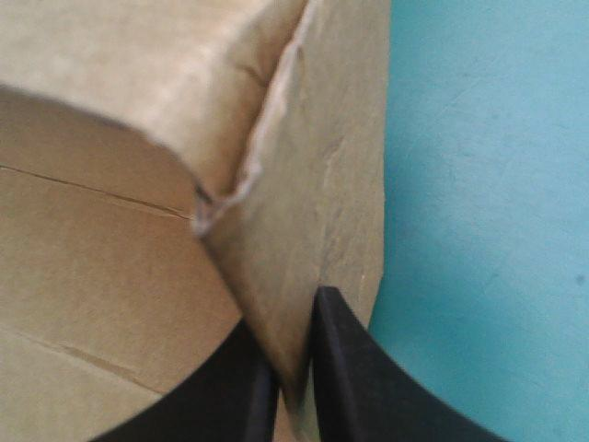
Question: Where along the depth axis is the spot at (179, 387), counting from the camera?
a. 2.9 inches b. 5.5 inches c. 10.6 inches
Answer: a.

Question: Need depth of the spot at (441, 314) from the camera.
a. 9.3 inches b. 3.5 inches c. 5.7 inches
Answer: a.

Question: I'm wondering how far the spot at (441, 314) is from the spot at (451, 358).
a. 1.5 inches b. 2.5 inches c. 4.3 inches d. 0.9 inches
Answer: d.

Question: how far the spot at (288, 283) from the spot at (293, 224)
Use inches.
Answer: 0.5 inches.

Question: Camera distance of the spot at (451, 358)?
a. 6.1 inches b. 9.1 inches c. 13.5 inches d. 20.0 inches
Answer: b.

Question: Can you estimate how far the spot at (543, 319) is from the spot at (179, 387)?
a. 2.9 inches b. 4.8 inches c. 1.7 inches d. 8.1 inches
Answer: d.

